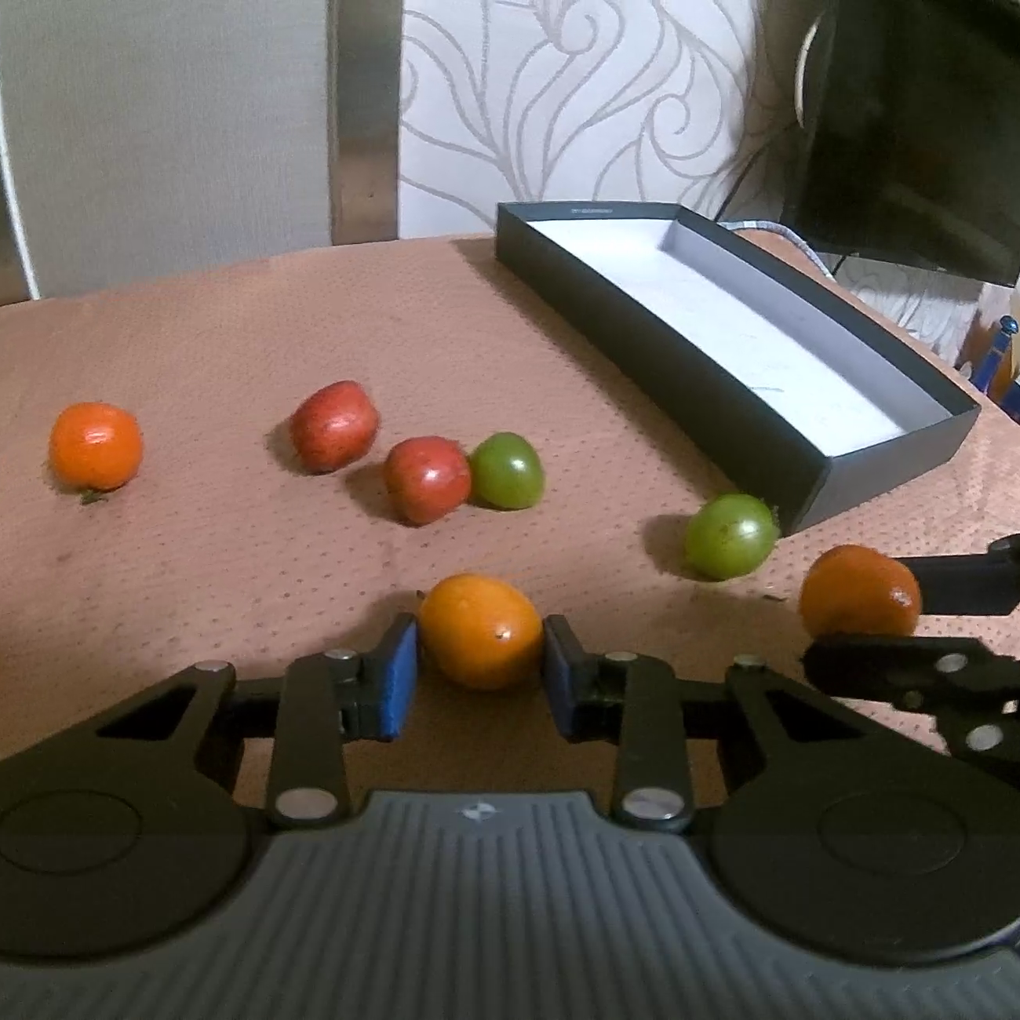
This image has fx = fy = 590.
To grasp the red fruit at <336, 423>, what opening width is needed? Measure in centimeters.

roughly 3.4 cm

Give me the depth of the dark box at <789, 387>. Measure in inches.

roughly 12.0 in

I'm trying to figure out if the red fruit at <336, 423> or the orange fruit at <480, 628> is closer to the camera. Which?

the orange fruit

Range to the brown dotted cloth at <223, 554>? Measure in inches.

roughly 7.6 in

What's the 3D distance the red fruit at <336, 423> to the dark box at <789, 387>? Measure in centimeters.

roughly 25.4 cm

